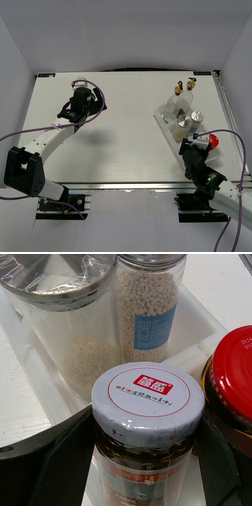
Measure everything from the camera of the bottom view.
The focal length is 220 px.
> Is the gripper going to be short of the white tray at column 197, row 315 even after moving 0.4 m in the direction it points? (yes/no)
no
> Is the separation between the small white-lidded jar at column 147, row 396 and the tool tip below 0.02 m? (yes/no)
no
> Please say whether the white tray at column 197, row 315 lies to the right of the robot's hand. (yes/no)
yes
